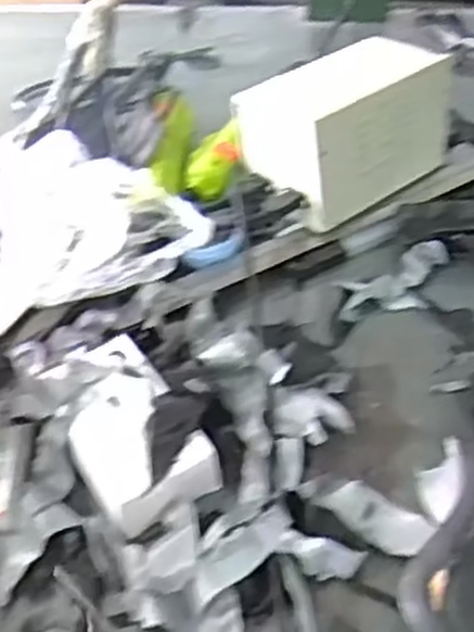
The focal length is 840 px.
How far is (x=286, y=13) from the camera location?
993 millimetres

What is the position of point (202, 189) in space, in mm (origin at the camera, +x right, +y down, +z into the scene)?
(-28, -102, 676)

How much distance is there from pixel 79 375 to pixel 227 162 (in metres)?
0.232

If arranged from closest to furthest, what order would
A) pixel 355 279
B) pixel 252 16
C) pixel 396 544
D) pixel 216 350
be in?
pixel 396 544, pixel 216 350, pixel 355 279, pixel 252 16

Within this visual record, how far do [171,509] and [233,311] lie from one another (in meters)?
0.168

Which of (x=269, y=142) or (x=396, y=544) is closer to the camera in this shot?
(x=396, y=544)

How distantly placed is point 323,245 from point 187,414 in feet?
0.706

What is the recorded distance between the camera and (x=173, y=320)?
603mm

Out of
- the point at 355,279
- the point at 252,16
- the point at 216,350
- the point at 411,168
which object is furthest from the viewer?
the point at 252,16

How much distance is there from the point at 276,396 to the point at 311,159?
0.605 feet

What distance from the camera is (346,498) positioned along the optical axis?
0.484m

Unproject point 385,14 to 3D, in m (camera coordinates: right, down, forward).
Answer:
(0.178, -0.361, 0.986)

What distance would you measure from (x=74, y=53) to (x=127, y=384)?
16.42 inches

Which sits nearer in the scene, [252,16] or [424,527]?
[424,527]

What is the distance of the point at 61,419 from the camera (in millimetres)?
511

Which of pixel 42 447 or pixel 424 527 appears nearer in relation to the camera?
pixel 424 527

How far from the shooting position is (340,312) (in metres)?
0.603

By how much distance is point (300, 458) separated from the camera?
0.505 meters

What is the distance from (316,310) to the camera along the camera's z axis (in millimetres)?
609

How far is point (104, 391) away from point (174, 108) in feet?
1.008

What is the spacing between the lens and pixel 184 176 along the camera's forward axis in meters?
0.700

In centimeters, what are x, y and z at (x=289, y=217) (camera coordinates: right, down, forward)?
(4.1, -7.7, 65.2)

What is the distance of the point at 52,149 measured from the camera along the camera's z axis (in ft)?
1.951
